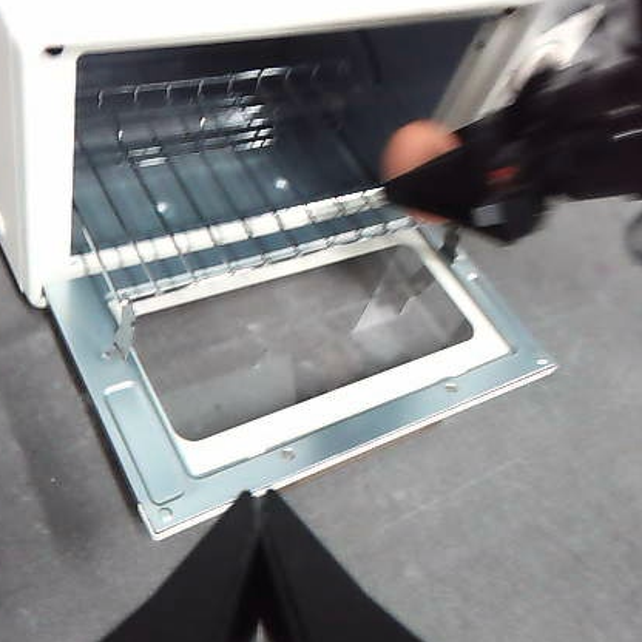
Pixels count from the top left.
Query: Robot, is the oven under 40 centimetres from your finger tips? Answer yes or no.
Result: Yes
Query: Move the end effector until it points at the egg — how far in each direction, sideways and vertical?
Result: 9.0 centimetres right, then 3.5 centimetres up
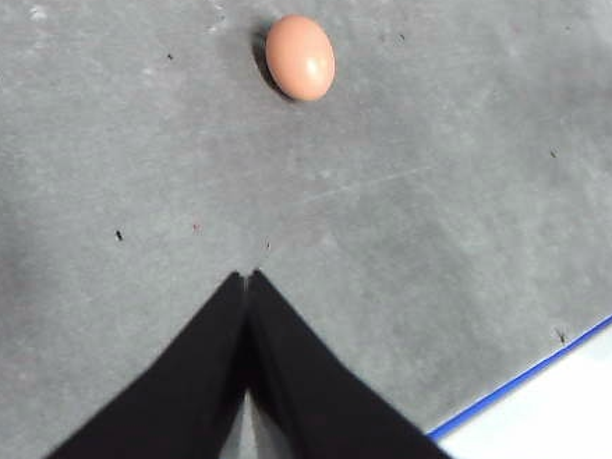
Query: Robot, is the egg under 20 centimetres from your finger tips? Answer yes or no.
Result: No
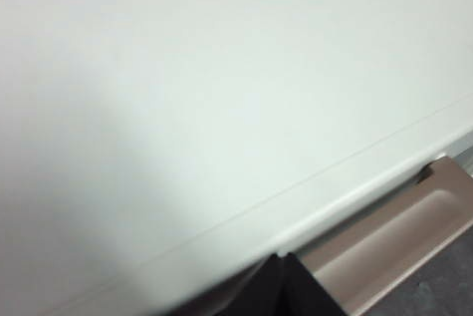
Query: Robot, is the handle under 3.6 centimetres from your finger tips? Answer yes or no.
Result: No
